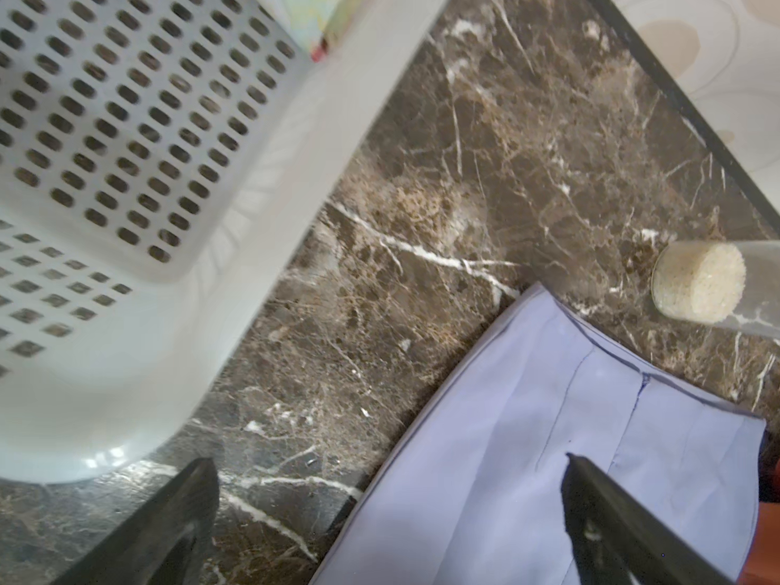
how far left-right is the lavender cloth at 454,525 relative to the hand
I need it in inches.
right 2.0
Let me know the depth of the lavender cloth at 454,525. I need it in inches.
10.6
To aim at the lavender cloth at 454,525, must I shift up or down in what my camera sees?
down
